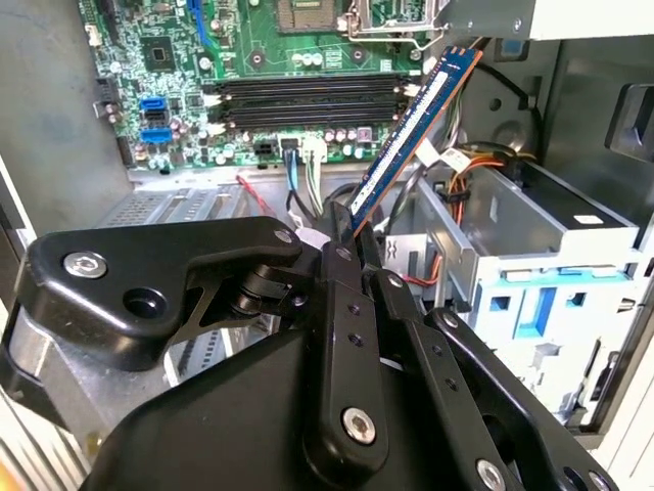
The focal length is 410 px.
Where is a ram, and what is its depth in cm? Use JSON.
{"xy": [410, 128], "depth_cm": 14.4}
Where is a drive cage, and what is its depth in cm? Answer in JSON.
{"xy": [511, 236], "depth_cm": 27.9}
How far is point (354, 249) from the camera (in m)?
0.133
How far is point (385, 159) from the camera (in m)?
0.150
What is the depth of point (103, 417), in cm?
6.1
